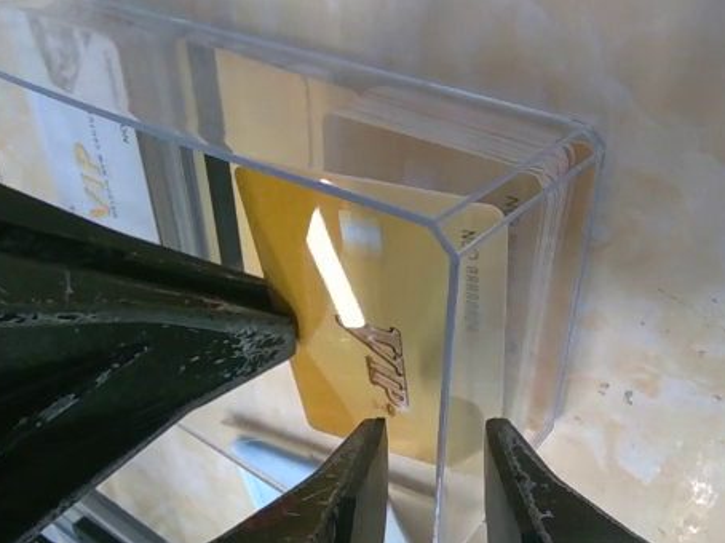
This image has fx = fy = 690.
Prompt: Tell me if the fingertips are on the left or right side of the gold credit card at column 352, row 261 as seen in the image.
Response: right

Prompt: To drag the plastic box at column 328, row 173 across to the gold credit card at column 352, row 261, does it go up or down in the image?
Response: down

Prompt: Would the fingertips stop short of being level with the gold credit card at column 352, row 261 if the gripper moved 4 cm the way it points? Reply YES or NO.
Response: NO

Prompt: is the plastic box at column 328, row 173 right of your jaws? Reply YES or NO.
Response: NO

